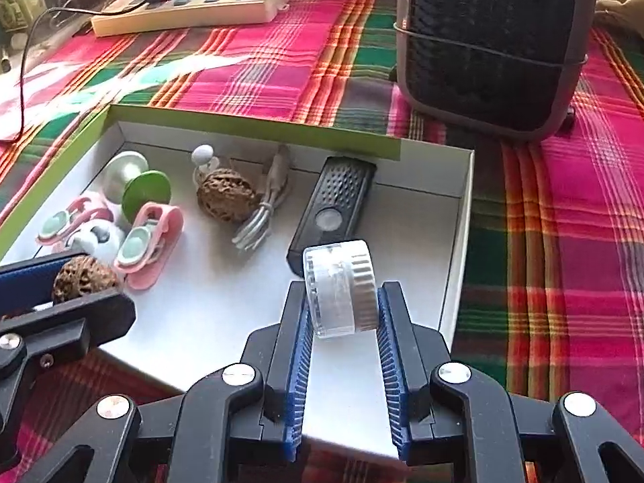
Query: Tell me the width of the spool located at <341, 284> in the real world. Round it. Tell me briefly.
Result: About 2 cm across.
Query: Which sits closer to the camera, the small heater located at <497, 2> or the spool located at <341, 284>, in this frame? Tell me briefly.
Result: That would be the spool.
